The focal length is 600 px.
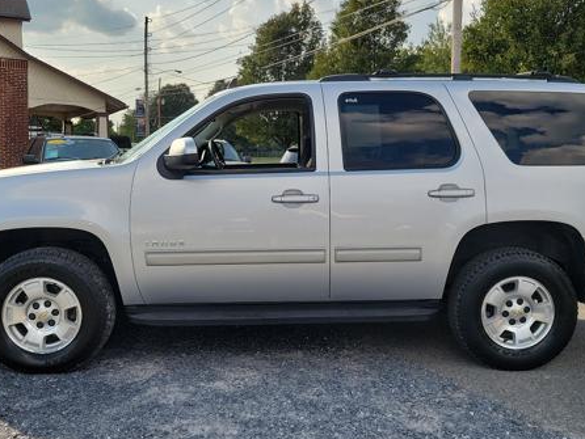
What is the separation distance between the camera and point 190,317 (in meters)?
4.03

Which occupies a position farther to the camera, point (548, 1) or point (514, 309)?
point (548, 1)

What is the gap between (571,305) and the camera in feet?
13.5

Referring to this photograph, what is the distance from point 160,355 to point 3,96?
19.3 metres

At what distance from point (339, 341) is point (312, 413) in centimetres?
135

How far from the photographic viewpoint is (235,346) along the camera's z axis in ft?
15.2

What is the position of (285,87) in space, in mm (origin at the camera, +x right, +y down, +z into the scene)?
(-51, -951, 4328)

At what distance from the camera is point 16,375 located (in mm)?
4011

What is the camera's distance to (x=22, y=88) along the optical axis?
21.2 m

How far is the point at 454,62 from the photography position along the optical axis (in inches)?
607

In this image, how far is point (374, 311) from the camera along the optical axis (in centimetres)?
416

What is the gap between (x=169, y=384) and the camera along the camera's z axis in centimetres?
387

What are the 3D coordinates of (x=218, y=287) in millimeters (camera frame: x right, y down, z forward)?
(-501, 461, 4079)

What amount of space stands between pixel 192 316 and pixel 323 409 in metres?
1.11

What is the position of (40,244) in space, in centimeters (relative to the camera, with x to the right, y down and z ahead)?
(-176, 17, 422)

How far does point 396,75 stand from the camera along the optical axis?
174 inches

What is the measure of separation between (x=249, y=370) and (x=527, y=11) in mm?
15171

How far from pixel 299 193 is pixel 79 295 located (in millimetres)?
1597

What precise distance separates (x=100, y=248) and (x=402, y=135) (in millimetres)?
2231

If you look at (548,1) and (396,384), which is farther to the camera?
(548,1)
